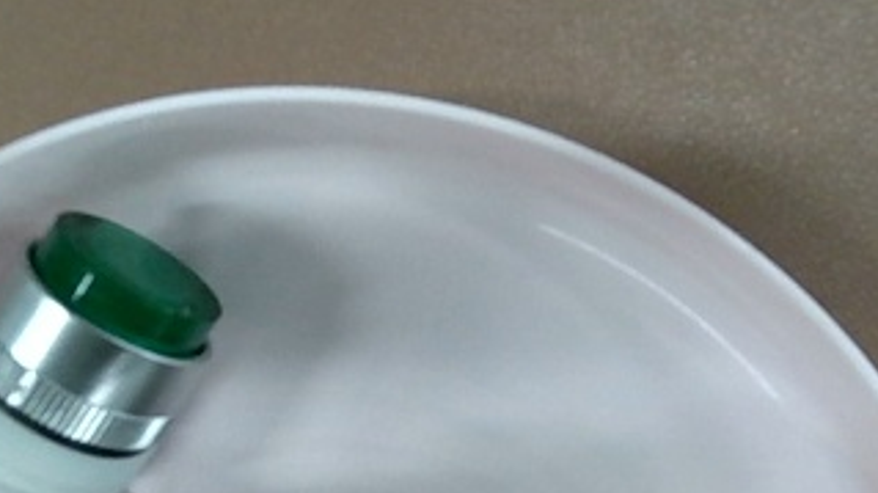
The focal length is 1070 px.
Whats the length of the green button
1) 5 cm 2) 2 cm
2)
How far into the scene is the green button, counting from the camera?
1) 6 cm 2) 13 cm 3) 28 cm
2)
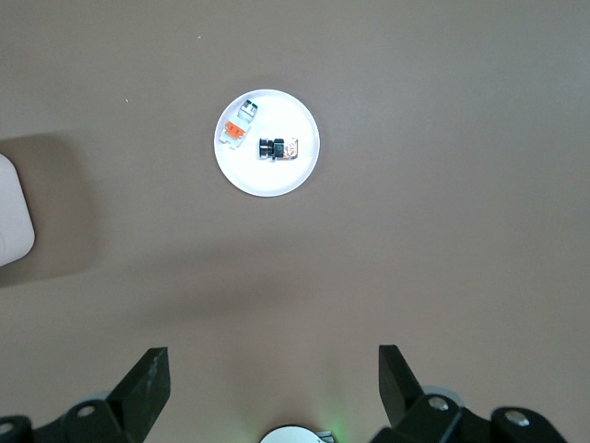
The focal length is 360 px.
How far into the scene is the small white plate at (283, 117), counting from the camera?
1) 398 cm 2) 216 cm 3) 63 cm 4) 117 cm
3)
